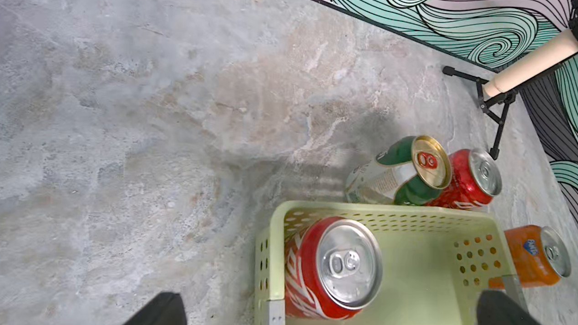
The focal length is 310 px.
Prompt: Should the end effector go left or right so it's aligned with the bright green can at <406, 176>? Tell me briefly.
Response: Looks like right.

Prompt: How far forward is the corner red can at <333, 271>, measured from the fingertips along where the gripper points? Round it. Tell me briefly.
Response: 3 inches along the approach axis.

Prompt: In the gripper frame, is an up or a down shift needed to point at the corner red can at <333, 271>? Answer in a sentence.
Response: In the gripper's own frame, pointing straight at the corner red can at <333, 271> requires the gripper to move down.

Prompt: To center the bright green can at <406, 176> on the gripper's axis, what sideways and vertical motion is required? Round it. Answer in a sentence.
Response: It's 3 inches right and 3 inches down in the gripper's frame.

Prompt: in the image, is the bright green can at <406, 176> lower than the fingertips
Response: Nope.

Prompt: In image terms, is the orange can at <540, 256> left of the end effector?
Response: Nope.

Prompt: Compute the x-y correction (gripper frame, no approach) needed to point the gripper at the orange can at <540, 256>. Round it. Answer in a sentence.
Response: The alignment correction needed for the orange can at <540, 256> in the gripper's frame is 9 inches right and 7 inches down.

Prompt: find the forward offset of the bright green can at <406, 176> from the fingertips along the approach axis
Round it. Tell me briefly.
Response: Looks like 7 inches.

